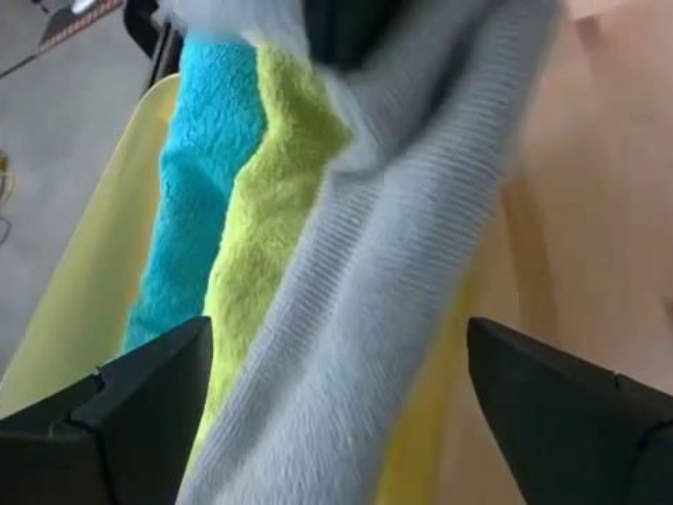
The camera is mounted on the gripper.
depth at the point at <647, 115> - 8.0 inches
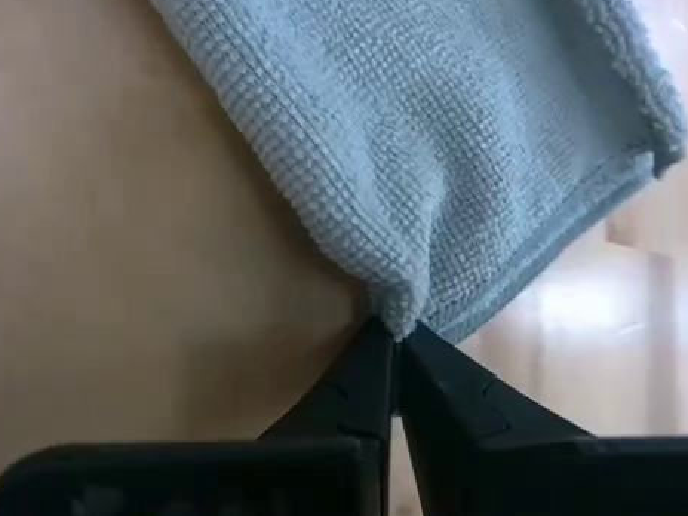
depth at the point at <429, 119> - 4.5 inches
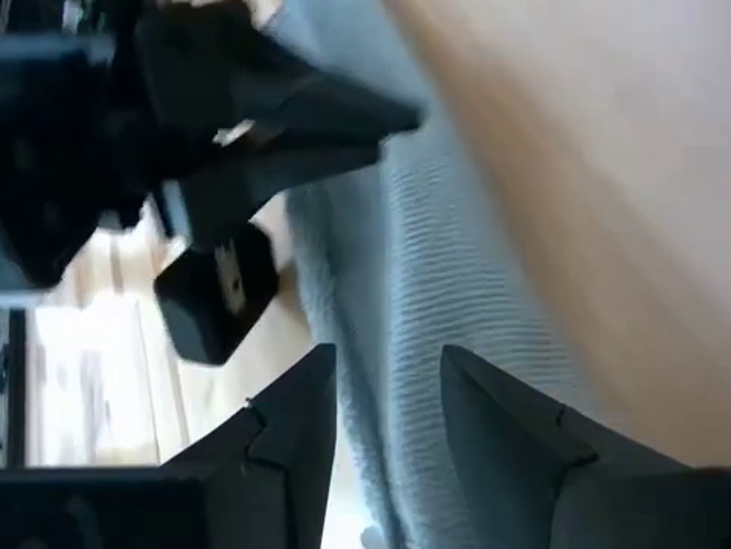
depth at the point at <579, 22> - 6.3 inches
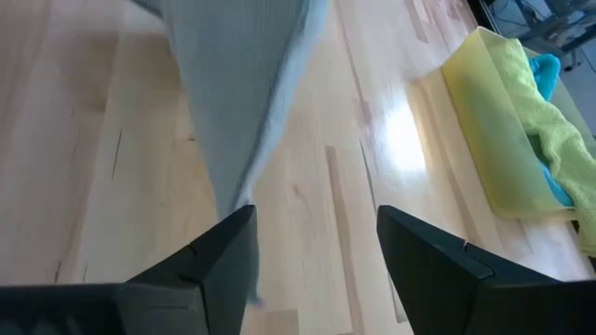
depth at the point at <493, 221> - 14.0 inches
